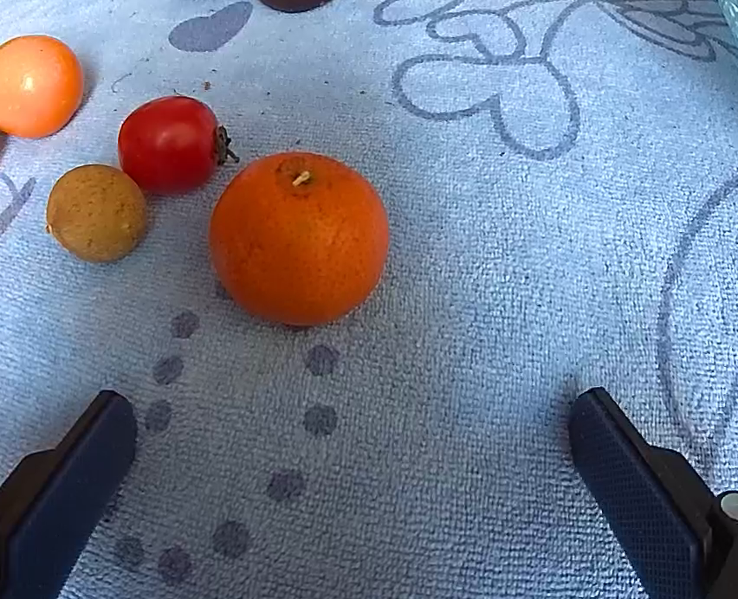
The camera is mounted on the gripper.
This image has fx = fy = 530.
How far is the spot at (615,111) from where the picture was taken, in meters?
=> 0.155 m
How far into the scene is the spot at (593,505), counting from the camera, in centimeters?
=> 9.9 cm
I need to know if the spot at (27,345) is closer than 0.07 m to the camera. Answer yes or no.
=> no
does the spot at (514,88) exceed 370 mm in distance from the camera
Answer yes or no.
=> no
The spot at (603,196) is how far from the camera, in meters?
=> 0.139 m
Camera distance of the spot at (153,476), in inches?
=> 4.0 in
